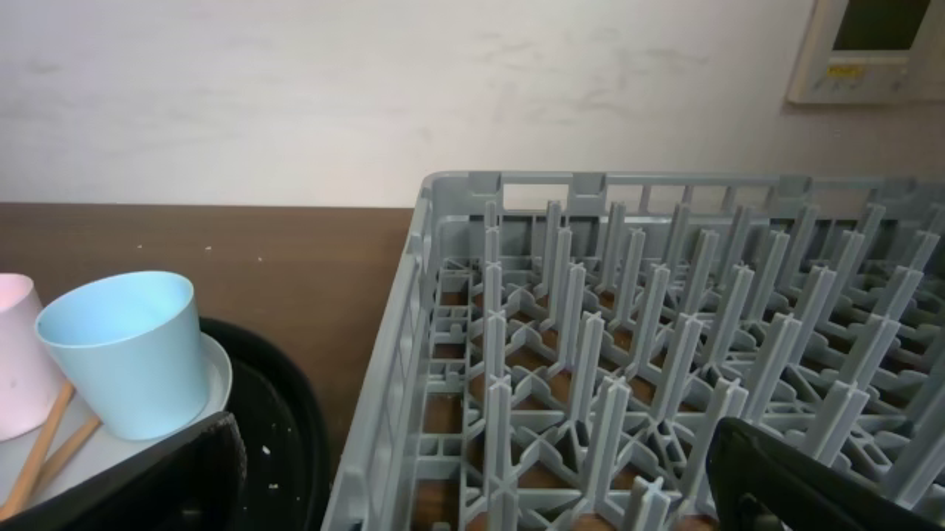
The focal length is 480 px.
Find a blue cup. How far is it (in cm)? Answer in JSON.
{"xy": [149, 398], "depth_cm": 27.2}
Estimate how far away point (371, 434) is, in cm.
18.5
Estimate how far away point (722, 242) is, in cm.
45.9
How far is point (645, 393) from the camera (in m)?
0.33
